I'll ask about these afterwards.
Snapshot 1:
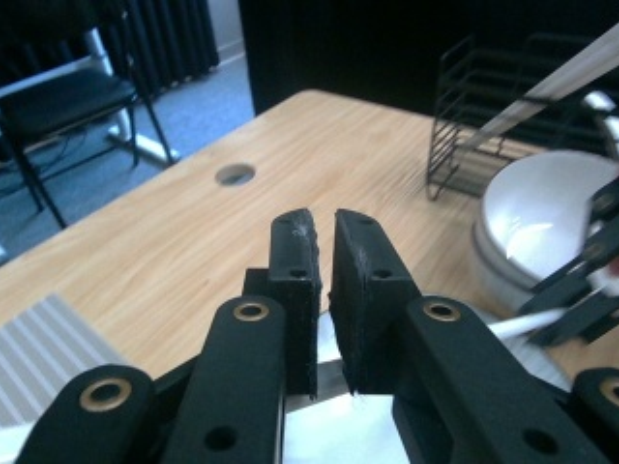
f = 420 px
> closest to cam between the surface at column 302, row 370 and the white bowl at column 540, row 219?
The surface at column 302, row 370
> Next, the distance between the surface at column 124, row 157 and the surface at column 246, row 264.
162 cm
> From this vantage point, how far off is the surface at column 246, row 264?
39 cm
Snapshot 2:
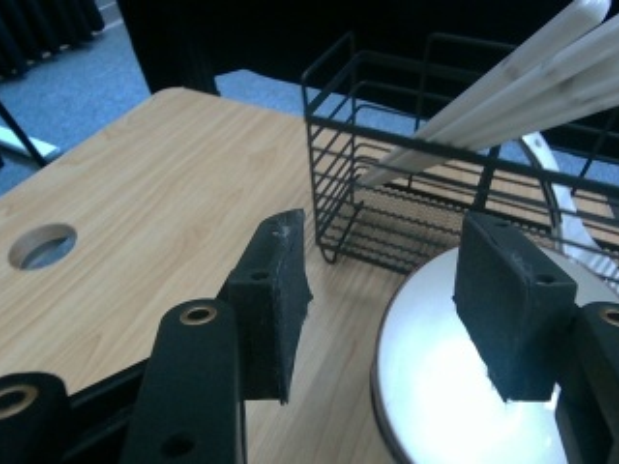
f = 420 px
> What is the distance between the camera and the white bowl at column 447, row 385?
16 cm
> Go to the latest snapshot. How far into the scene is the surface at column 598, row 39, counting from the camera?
11 cm
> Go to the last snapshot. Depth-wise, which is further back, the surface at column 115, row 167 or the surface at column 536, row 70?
The surface at column 115, row 167
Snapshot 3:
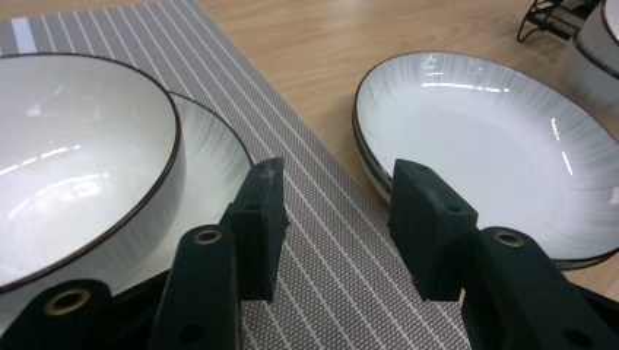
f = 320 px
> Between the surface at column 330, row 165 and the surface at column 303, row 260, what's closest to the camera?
The surface at column 303, row 260
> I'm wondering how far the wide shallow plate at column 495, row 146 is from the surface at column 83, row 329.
26 cm
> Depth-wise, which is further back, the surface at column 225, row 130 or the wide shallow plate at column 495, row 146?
The wide shallow plate at column 495, row 146
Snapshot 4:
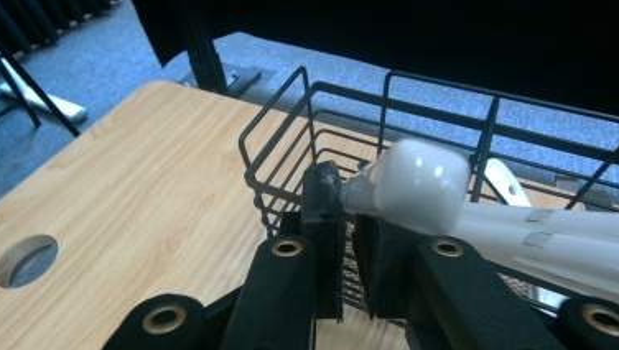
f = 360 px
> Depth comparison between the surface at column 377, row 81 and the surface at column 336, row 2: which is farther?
The surface at column 377, row 81
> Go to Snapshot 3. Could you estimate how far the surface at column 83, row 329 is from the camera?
5 cm
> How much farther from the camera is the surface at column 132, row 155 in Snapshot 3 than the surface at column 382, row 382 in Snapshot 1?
8 cm
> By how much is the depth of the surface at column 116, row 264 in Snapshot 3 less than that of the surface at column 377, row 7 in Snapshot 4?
96 cm
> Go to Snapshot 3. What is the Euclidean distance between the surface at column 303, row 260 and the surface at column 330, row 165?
7 cm
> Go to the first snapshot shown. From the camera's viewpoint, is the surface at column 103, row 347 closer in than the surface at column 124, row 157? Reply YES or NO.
YES
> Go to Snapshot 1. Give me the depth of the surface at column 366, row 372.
8 cm
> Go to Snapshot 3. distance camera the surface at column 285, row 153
22 cm
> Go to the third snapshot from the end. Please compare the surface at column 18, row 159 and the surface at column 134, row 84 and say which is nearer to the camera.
The surface at column 18, row 159
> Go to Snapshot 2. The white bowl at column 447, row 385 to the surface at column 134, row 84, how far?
196 cm
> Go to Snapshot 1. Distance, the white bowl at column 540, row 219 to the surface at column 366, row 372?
26 cm
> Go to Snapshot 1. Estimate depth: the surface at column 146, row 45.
208 cm
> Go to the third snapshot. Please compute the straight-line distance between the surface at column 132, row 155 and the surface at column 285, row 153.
9 cm
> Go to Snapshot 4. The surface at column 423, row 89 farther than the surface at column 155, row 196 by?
105 cm
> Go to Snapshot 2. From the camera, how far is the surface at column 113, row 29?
223 cm
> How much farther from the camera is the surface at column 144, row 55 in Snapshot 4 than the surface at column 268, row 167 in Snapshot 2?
129 cm
